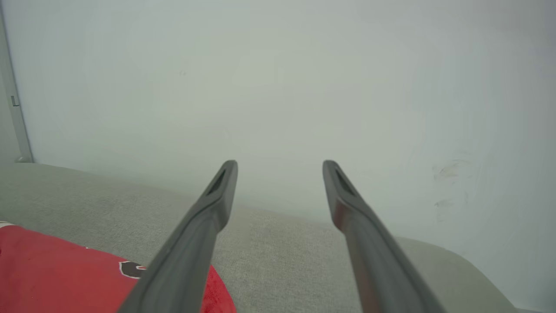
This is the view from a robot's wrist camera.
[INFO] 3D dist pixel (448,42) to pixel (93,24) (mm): 923
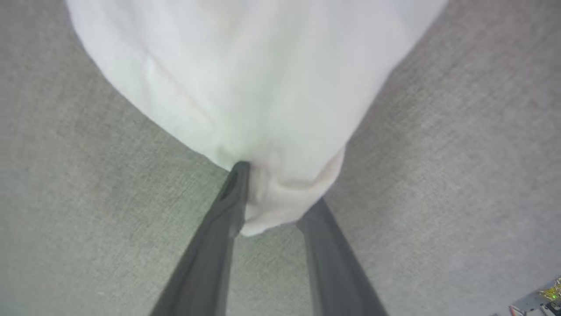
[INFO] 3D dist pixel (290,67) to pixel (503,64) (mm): 75
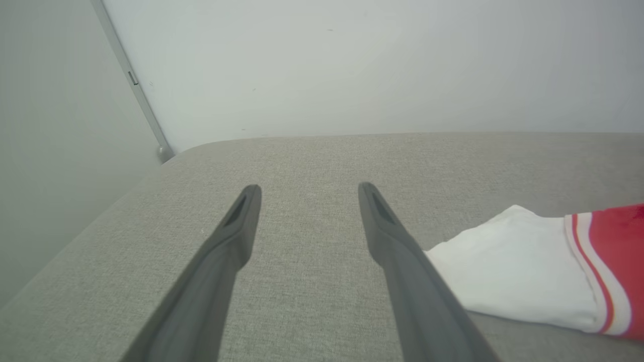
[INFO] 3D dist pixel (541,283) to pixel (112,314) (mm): 339
